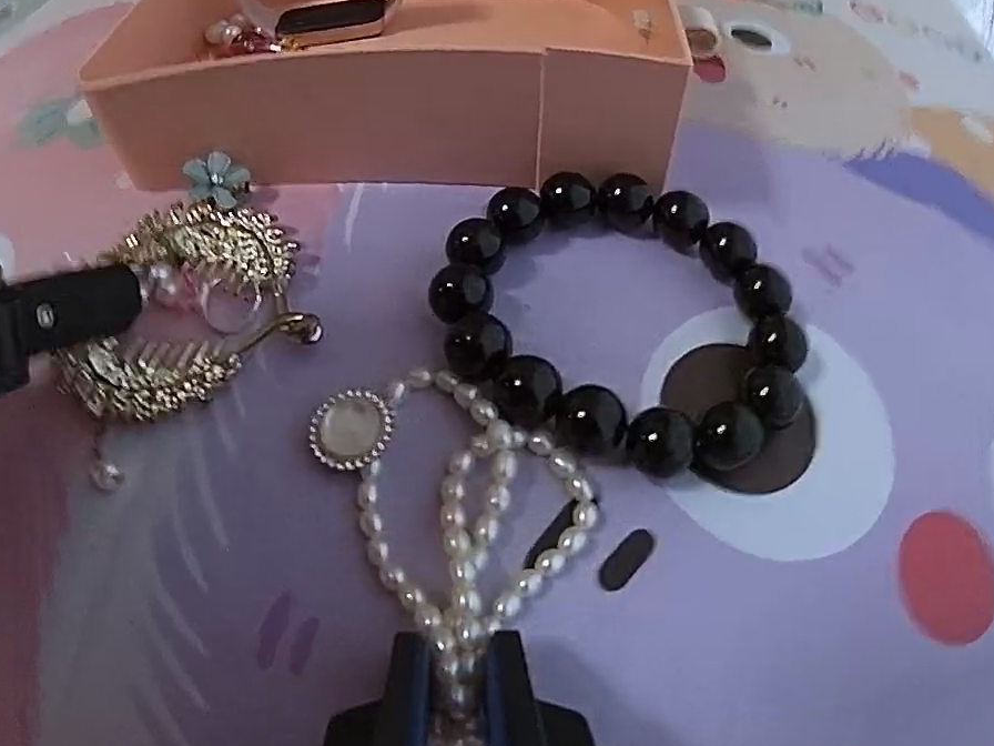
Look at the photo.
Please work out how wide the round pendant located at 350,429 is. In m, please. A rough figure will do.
I'd put it at 0.02m.

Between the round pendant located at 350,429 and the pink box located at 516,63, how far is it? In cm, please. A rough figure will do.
Close to 10cm.

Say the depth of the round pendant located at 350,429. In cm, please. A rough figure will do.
Estimated at 15cm.

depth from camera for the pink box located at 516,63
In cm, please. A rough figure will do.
It's roughly 14cm from the lens.

